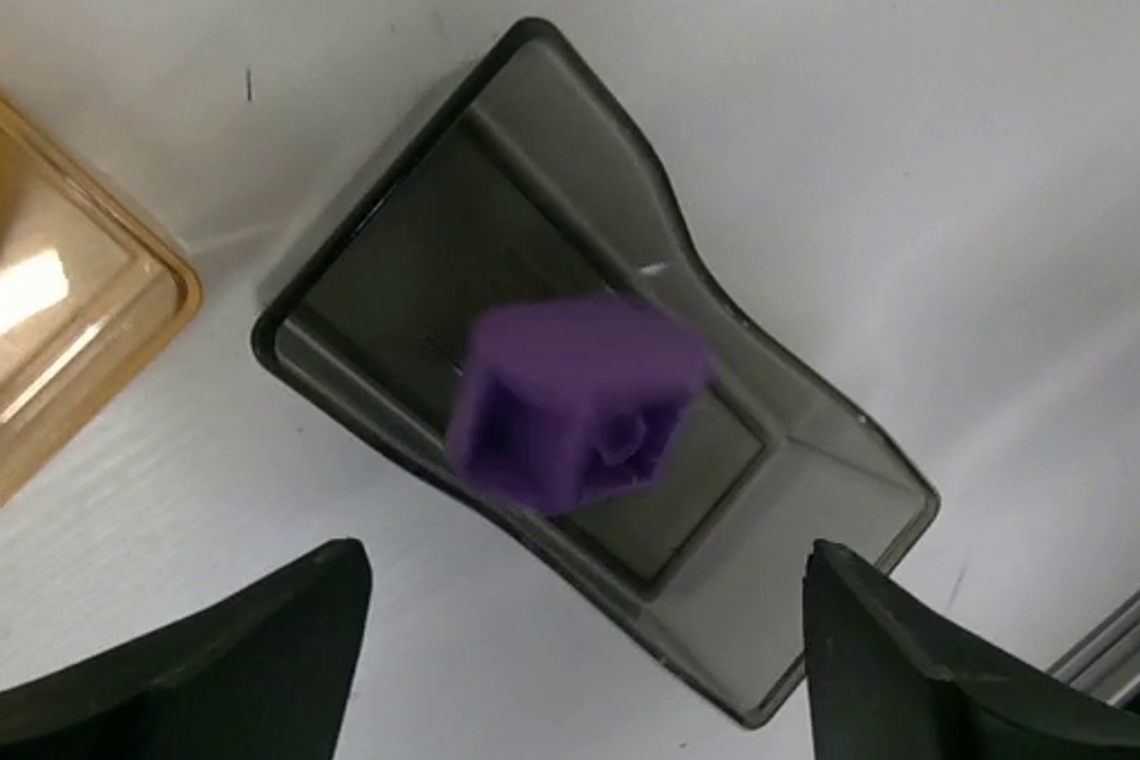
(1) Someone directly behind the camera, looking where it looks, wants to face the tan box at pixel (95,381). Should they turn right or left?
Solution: Left.
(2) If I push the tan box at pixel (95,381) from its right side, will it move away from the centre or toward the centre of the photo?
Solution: Away from the centre.
